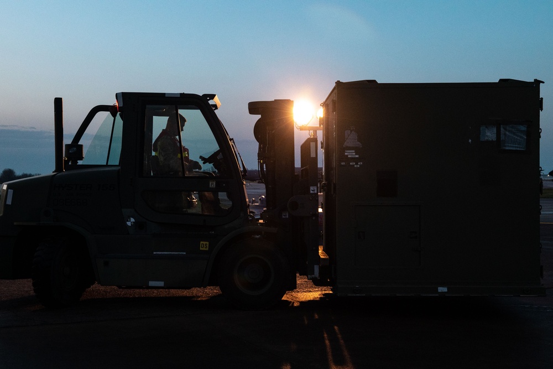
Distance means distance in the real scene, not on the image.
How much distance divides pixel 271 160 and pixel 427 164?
1989 mm

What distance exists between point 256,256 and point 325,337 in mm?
1555

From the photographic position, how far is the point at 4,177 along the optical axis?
9.02 meters

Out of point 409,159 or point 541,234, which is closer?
point 409,159

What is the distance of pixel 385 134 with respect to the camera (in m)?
6.92

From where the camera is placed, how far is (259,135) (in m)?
7.74

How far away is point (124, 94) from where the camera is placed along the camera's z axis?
7312 mm

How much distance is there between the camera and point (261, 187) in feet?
240

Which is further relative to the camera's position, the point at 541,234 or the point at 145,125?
the point at 541,234

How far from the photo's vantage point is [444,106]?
6875 millimetres

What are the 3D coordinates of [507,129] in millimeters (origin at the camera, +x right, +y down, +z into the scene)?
(2683, -635, 6836)

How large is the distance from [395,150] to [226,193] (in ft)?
6.93

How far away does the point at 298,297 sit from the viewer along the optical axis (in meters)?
8.30

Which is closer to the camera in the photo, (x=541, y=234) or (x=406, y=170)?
(x=406, y=170)

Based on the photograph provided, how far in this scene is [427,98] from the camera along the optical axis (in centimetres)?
689

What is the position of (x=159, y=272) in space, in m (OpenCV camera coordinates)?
(-1.43, 1.07, 7.21)

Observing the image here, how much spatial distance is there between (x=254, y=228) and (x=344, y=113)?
175cm

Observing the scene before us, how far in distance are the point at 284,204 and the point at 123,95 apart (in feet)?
8.01

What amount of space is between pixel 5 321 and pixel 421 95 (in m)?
5.50

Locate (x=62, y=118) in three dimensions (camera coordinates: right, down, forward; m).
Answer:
(-2.74, -0.85, 7.53)

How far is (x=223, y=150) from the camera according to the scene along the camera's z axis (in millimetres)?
7289
